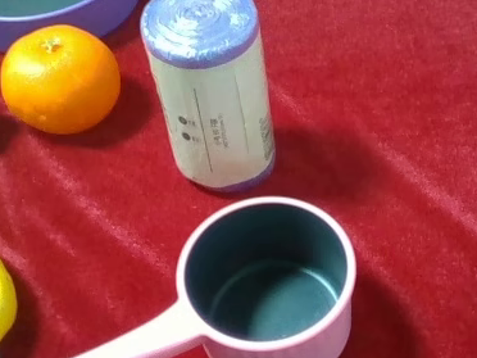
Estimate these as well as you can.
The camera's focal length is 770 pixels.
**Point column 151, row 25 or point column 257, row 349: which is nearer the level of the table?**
point column 257, row 349

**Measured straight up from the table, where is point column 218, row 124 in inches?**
about 2.5 inches

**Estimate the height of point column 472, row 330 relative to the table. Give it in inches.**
about 0.0 inches

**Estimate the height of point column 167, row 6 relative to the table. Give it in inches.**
about 4.5 inches

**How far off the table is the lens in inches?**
about 14.4 inches

